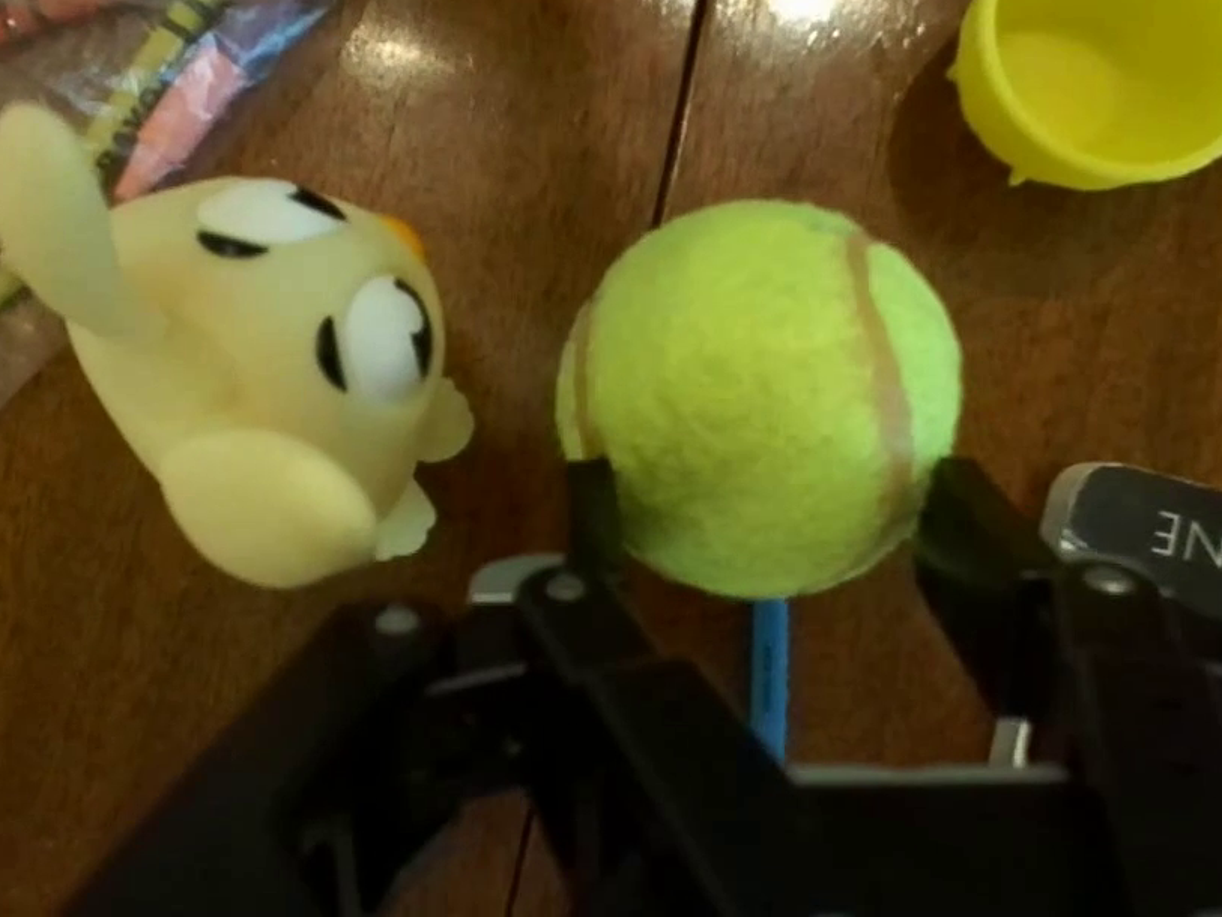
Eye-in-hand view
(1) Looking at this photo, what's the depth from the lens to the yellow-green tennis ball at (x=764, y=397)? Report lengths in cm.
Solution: 14.6
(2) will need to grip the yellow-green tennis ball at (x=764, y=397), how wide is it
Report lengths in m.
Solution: 0.055
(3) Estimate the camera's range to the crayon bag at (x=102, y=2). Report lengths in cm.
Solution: 23.1
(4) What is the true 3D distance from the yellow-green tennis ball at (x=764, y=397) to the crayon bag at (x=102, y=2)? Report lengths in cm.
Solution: 17.1
